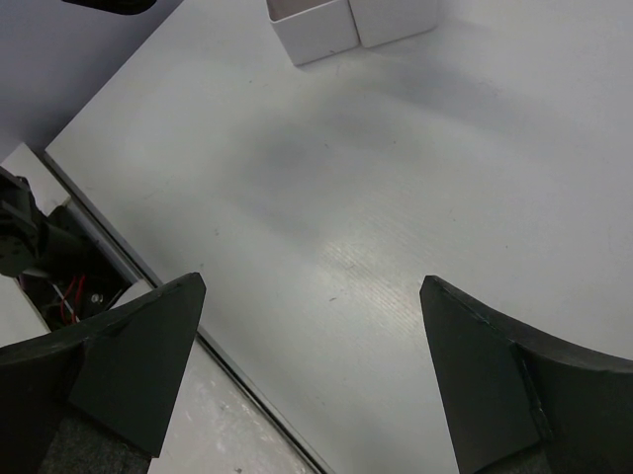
Operator: Estimate, in the real 3D scene, the distance from the spot at pixel (600, 335) to the spot at pixel (530, 353). Use centimeters. Answer in JSON.
Robot: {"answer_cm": 28.0}
Operator: Estimate, in the real 3D scene, the distance from the spot at pixel (456, 97) to the spot at pixel (83, 74). Use centimeters. Answer in JSON.
Robot: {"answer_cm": 60.5}
Operator: Estimate, in the real 3D scene, the distance from the spot at pixel (473, 342) to the spot at pixel (509, 443). Use centimeters. Answer in JSON.
Robot: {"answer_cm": 2.5}
Operator: When you look at this picture and think about how far things are from the camera, which would you say is nearer, the spot at pixel (471, 321) or the spot at pixel (600, 335)? Answer in JSON.
Robot: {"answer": "spot at pixel (471, 321)"}
Operator: What's the distance to the spot at pixel (530, 353) from the camera position in centimeters? Answer in JSON.
Robot: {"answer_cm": 7.4}
Operator: How far is the spot at pixel (473, 342) from where the picture was taken in centimeters? Answer in JSON.
Robot: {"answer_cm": 9.7}
Operator: Depth reading at the spot at pixel (456, 97) in centimeters? Answer in JSON.
Robot: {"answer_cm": 41.1}
